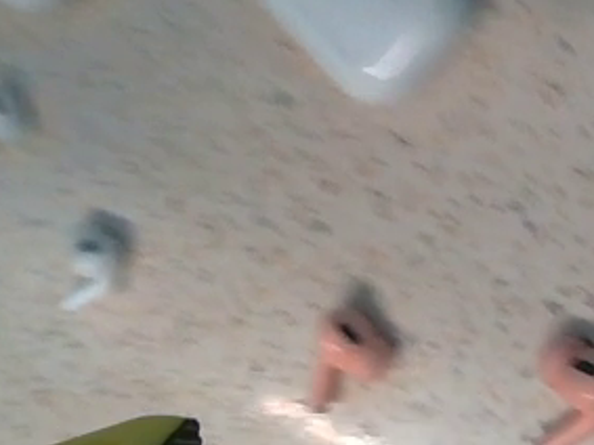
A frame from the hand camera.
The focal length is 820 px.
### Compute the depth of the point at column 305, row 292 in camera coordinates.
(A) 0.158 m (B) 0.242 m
B

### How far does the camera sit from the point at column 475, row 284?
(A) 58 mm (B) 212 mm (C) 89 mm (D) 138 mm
B

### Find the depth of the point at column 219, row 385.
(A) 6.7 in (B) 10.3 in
B

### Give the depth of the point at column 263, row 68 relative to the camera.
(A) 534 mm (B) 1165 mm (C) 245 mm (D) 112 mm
C

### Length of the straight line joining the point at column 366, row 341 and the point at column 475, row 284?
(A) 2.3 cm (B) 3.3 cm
B

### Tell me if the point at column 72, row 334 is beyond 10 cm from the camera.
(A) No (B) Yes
B

